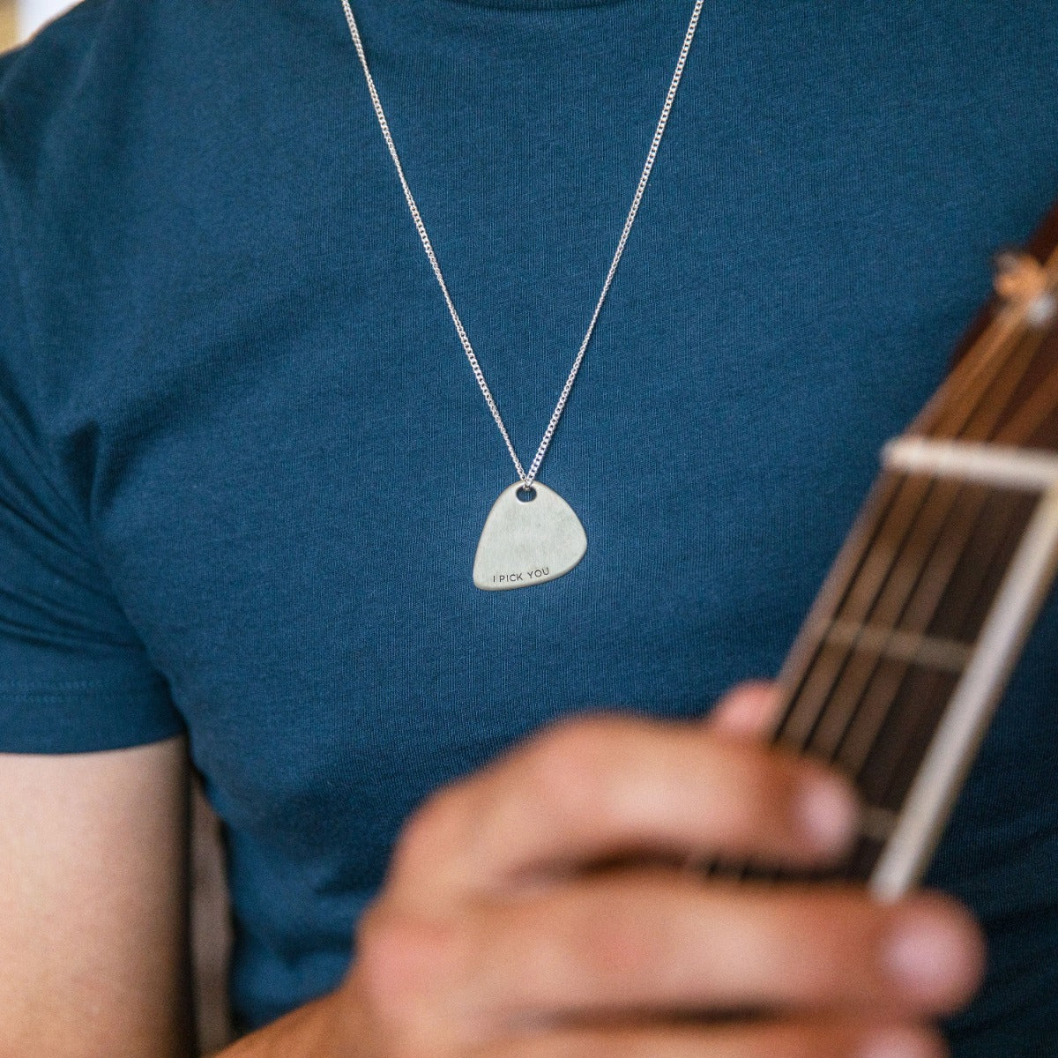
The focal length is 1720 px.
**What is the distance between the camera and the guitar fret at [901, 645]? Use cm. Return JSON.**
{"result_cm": 42.8}

